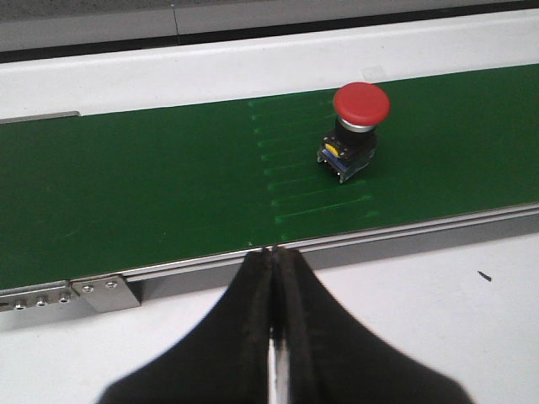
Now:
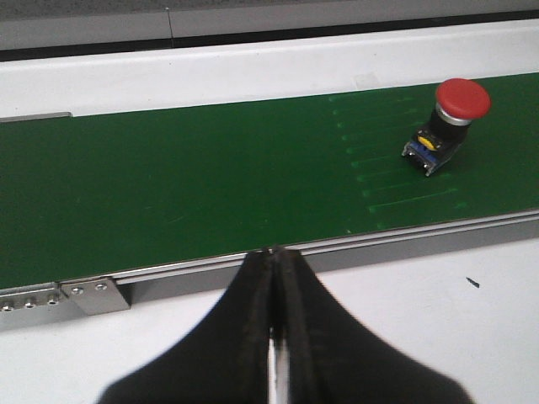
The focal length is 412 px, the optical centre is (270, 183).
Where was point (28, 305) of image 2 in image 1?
[40, 303]
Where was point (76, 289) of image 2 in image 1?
[87, 287]
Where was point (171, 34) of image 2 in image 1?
[177, 32]
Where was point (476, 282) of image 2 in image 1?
[488, 275]
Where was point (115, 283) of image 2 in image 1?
[126, 280]
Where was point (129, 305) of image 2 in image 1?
[139, 303]
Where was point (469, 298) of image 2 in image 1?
[481, 292]
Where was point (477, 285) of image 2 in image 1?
[489, 279]
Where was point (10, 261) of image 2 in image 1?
[21, 260]
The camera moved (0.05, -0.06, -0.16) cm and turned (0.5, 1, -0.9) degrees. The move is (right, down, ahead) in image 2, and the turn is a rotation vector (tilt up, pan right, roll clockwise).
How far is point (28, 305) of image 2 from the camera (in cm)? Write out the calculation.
In image 1: (40, 303)
Lens distortion: small
Without the rotation = (40, 303) rotated by (-0.5, -1, 0.9) degrees = (28, 304)
Parallax in y = 304 − 305 = -1 px, too small to triangulate
Depth by eye ≈ 28.1 cm
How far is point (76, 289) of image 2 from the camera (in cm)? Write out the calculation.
In image 1: (87, 287)
Lens distortion: small
Without the rotation = (87, 287) rotated by (-0.5, -1, 0.9) degrees = (76, 289)
Parallax in x = 76 − 76 = 0 px, too small to triangulate
Depth by eye ≈ 28.8 cm
